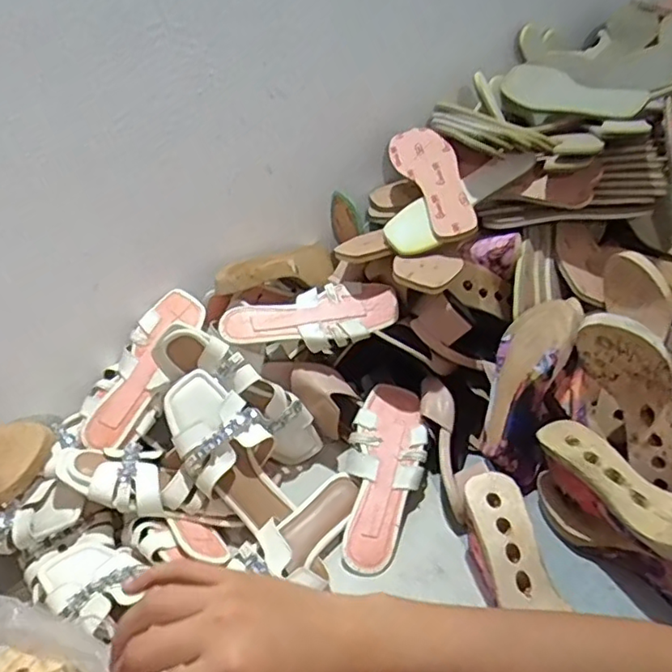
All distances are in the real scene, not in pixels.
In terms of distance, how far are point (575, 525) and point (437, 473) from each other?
0.552 ft

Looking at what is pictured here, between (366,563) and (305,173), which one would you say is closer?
(366,563)

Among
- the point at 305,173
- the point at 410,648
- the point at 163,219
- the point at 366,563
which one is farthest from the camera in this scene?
the point at 305,173

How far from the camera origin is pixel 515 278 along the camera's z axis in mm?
818

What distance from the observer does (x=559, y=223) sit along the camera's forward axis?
86.4cm

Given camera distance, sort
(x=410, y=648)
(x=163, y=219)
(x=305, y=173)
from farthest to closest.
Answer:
(x=305, y=173)
(x=163, y=219)
(x=410, y=648)

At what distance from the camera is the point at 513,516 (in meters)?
0.635

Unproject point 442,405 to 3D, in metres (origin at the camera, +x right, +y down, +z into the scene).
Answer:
(0.136, 0.088, 0.770)

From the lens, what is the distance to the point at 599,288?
2.714 ft

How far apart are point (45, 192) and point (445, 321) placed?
0.499m

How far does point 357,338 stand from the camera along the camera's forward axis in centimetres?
79.1

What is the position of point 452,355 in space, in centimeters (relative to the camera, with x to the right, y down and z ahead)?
(14.9, 2.5, 77.6)

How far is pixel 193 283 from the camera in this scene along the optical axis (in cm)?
84.9

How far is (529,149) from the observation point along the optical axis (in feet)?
2.668

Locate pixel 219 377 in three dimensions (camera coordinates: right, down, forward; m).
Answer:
(-0.143, 0.051, 0.741)

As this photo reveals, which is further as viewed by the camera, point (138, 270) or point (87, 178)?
point (138, 270)

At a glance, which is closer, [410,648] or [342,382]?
[410,648]

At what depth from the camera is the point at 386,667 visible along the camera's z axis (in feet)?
0.984

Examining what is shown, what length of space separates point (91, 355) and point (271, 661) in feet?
1.962

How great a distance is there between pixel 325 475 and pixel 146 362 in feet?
0.917

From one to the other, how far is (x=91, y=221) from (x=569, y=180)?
0.615m

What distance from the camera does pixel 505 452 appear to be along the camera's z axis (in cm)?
71.2

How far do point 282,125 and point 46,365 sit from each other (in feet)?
1.444
